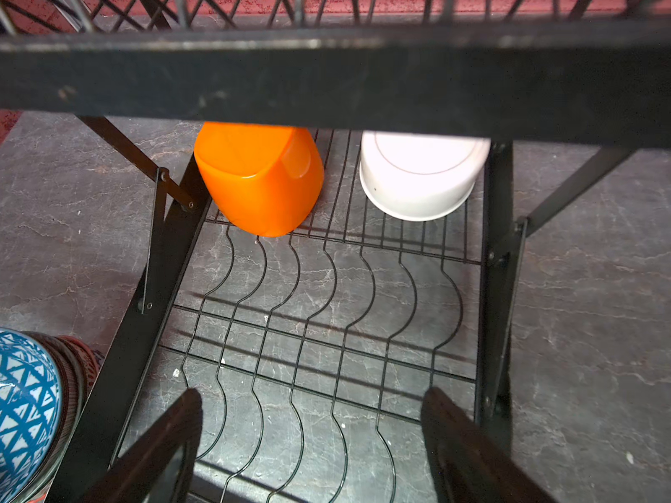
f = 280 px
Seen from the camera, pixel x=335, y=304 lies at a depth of 257 millimeters.
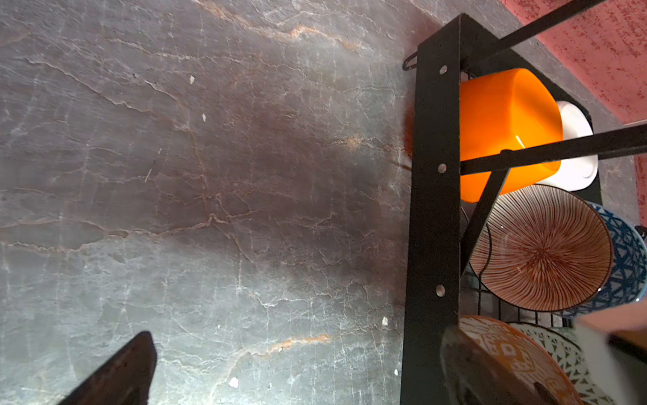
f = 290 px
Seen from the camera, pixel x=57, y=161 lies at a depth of 162 millimeters.
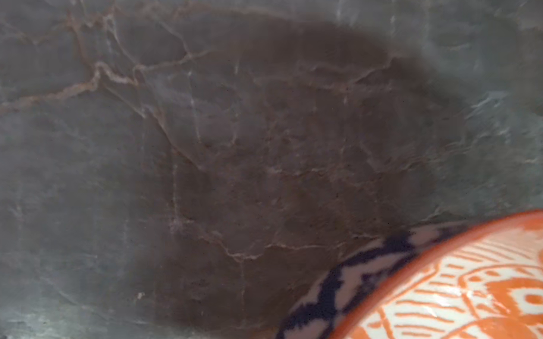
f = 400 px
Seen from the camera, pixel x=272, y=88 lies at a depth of 146 millimeters.
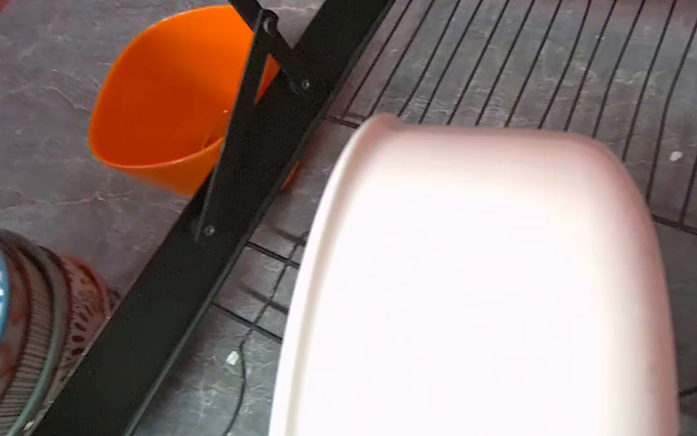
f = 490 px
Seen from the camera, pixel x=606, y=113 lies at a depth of 267 millimeters.
